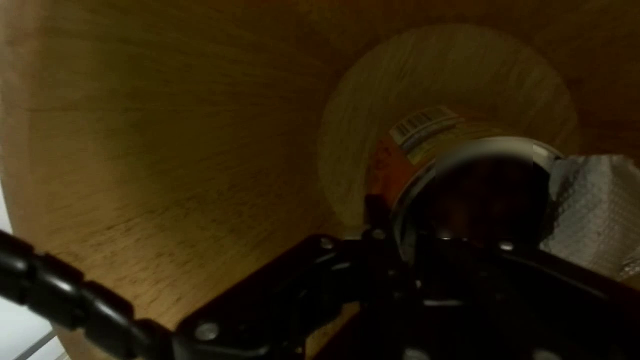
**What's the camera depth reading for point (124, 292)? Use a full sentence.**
The camera is separated from point (124, 292) by 14.9 cm.

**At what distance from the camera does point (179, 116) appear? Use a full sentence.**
The z-distance from the camera to point (179, 116) is 15.3 cm.

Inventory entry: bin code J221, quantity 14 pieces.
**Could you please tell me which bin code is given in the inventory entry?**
Bin code J221

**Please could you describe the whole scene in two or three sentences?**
The dimly lit view looks down at a brown wooden surface with a paler round area. An open cylindrical container with a barcode on its label lies near a pale, textured sheet. Black gripper parts cover much of the lower edge, and a black segmented cable or hose comes in from the left.

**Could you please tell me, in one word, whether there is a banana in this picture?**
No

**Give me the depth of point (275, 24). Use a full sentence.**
The estimated depth of point (275, 24) from the camera is 16.4 cm.

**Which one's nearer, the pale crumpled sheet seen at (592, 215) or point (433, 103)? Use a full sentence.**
In the depth comparison of the pale crumpled sheet seen at (592, 215) and point (433, 103), the closer one is the pale crumpled sheet seen at (592, 215).

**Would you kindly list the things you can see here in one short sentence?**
There is an open cylindrical container with a partly orange label, a pale textured sheet, a wooden surface, a black gripper and a black segmented cable or hose.

